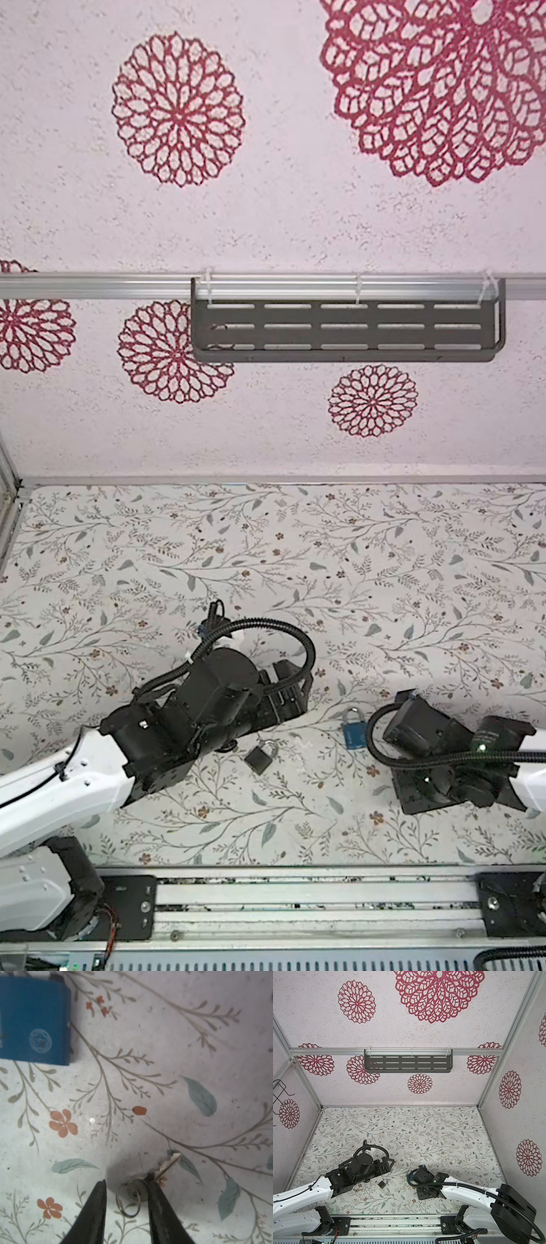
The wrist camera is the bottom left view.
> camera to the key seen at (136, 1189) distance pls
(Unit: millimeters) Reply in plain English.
From the viewpoint of this photo, the key seen at (136, 1189) is 103 millimeters away.
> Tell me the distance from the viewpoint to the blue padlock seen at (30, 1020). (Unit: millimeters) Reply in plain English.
The blue padlock seen at (30, 1020) is at a depth of 67 millimeters.
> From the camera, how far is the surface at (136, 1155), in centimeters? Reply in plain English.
Along the camera's viewing axis, the surface at (136, 1155) is 9.8 centimeters out.
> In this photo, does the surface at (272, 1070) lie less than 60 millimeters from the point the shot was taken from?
No.
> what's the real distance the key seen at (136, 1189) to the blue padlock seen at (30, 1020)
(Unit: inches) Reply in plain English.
Measured point to point, the key seen at (136, 1189) and the blue padlock seen at (30, 1020) are 4.3 inches apart.
